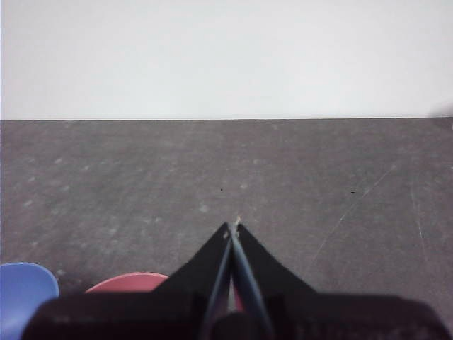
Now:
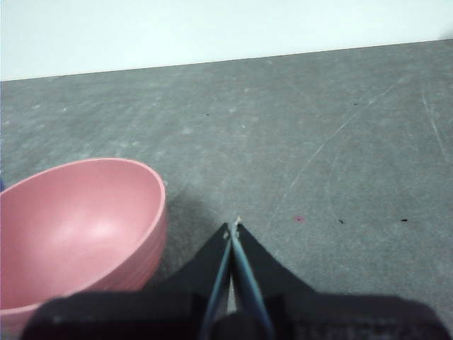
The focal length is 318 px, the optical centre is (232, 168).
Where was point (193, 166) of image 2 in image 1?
hidden
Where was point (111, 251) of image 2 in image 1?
out of view
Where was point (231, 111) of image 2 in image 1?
[242, 187]
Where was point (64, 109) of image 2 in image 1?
[86, 167]
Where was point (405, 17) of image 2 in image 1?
[400, 95]
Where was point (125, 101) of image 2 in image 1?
[144, 163]
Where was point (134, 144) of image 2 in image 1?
[156, 221]
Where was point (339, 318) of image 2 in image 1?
on the gripper
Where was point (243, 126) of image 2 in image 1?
[255, 208]
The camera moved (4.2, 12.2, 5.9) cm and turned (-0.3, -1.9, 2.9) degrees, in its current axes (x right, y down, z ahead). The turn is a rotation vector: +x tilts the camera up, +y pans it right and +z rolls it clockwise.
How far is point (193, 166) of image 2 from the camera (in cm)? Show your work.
In image 1: hidden, so can't triangulate
Estimated depth ≈ 39.3 cm
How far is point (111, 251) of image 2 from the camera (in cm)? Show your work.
In image 1: out of view, so can't triangulate
Estimated depth ≈ 28.7 cm
